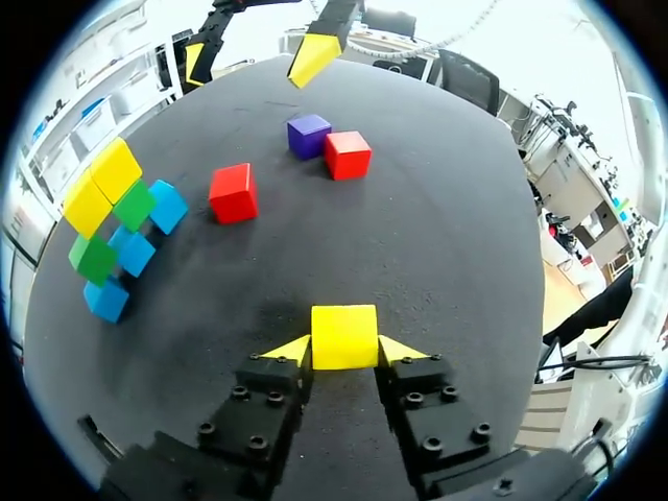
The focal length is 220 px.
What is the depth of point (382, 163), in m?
0.202
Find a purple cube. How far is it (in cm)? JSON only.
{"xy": [307, 130], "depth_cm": 16.7}
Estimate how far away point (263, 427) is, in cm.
4.5
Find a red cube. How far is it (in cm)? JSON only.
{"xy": [233, 192], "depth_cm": 12.9}
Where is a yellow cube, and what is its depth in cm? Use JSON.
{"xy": [344, 331], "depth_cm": 9.6}
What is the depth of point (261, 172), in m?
0.179
